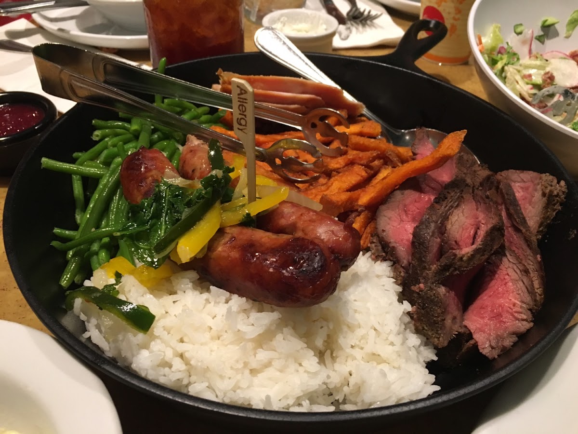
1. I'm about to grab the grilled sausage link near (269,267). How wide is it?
0.034m.
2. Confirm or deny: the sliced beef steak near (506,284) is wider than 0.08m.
Nope.
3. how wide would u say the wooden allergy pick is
0.010m.
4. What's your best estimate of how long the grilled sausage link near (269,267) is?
0.078m.
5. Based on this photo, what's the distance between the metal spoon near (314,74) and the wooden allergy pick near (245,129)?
0.178m.
